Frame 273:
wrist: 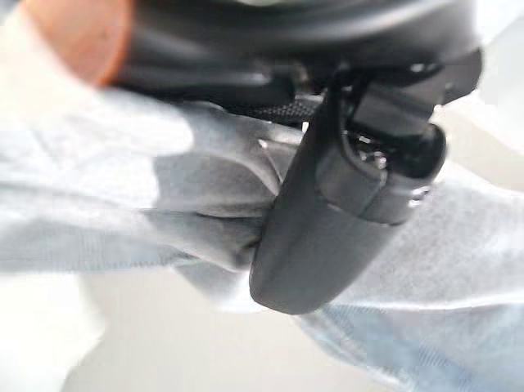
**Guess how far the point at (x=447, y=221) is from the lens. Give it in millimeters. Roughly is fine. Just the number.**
82

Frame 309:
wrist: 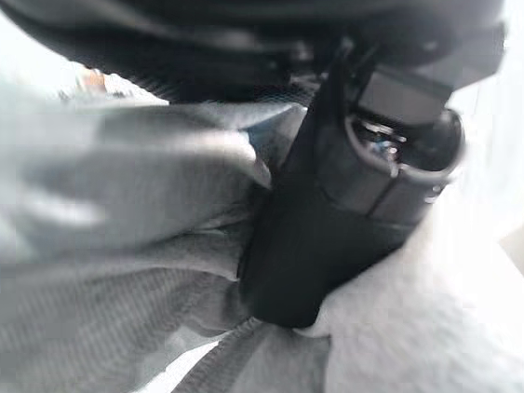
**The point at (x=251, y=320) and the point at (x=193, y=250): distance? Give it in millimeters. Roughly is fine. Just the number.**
24

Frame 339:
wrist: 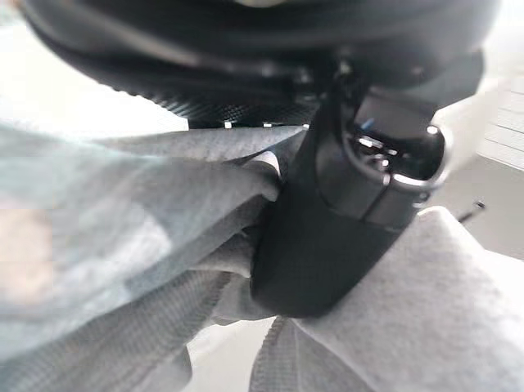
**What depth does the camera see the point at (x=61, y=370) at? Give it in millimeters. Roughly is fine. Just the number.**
62

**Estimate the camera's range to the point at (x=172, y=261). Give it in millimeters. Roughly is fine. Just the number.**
68

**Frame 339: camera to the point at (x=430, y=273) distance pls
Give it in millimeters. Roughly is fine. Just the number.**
62

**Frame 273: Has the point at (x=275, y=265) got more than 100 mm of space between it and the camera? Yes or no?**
No

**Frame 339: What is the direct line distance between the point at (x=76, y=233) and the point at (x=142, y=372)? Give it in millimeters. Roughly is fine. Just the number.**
46

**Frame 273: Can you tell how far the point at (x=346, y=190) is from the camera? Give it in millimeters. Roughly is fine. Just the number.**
53

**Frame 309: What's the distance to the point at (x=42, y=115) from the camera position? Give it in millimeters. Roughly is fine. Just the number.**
56

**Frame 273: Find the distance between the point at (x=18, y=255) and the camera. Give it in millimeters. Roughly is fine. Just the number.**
81

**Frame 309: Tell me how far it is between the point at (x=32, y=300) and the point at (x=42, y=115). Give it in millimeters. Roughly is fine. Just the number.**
37

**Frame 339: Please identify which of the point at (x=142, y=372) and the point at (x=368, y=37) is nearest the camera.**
point at (x=368, y=37)

